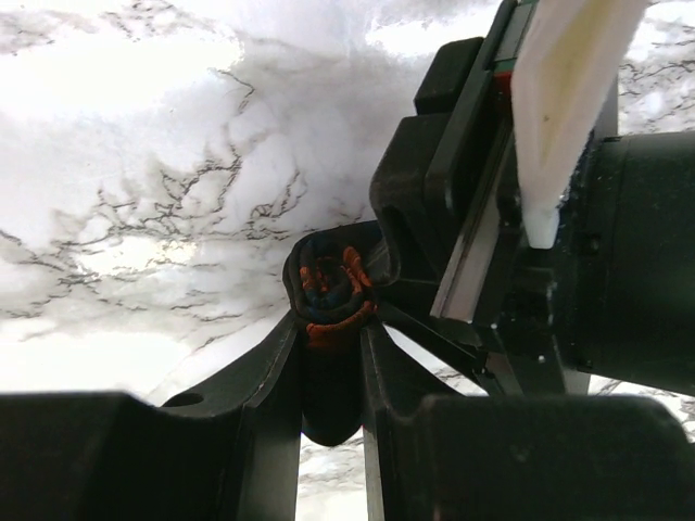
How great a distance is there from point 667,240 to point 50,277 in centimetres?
20.1

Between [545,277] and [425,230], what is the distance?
0.023 metres

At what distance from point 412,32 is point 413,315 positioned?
11.0 cm

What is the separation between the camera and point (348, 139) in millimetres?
174

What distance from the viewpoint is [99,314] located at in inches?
7.04

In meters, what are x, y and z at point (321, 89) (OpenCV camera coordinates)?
(-0.011, -0.069, 0.165)

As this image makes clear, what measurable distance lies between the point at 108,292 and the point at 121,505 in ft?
0.525

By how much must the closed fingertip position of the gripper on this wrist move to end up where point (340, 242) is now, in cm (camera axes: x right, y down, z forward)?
(0.2, -2.8, 2.0)

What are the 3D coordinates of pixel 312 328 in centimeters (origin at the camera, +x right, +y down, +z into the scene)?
(-1.2, 1.9, 12.9)

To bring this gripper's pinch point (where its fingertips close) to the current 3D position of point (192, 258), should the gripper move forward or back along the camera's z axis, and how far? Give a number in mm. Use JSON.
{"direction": "forward", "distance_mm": 30}

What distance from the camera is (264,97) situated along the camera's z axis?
0.531 ft

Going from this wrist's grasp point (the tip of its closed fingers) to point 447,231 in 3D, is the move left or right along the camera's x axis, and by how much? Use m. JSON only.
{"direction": "right", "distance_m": 0.024}

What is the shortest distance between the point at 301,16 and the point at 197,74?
44 millimetres

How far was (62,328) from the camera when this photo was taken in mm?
178

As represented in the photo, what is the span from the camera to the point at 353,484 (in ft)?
0.814

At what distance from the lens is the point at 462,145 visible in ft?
0.240

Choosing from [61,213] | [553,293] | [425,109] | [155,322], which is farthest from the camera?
[155,322]

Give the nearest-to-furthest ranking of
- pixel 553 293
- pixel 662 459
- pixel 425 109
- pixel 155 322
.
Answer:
pixel 662 459 → pixel 553 293 → pixel 425 109 → pixel 155 322

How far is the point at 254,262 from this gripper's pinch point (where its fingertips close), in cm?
5.4

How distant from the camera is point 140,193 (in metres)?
0.165

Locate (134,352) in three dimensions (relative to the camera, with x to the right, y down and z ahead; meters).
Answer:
(-0.096, 0.039, 0.188)

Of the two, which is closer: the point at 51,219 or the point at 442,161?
the point at 442,161

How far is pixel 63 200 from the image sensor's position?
0.160 m

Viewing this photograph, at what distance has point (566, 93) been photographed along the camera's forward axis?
2.07 inches

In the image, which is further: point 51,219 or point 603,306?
point 51,219

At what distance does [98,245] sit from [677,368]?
0.187 m

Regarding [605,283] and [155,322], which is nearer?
[605,283]
